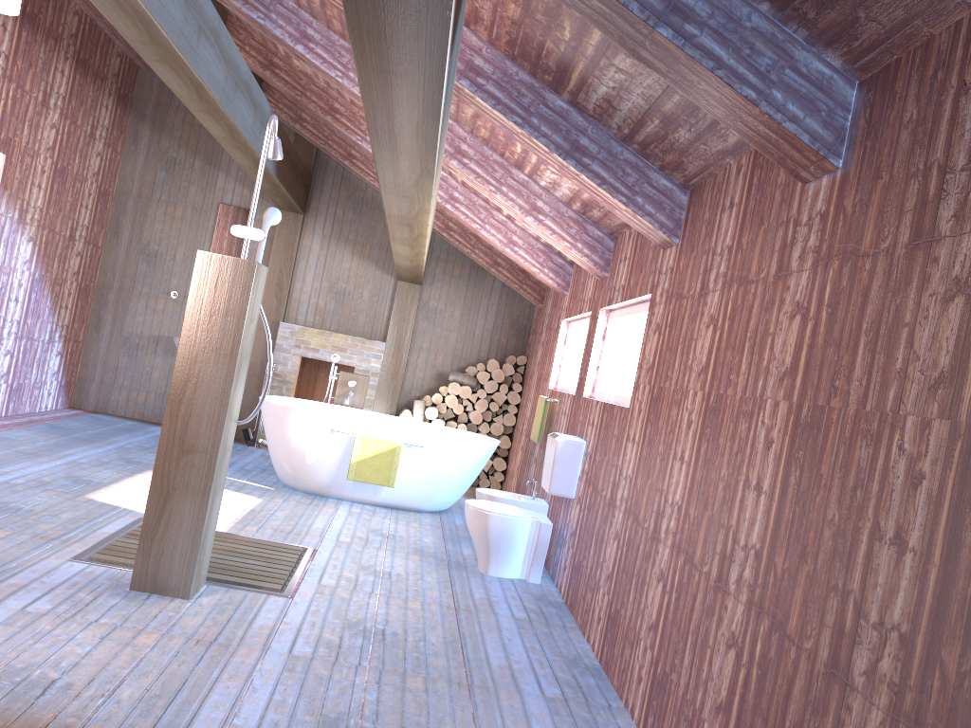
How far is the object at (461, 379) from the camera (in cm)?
877.9
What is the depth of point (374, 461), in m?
6.346
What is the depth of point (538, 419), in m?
6.568
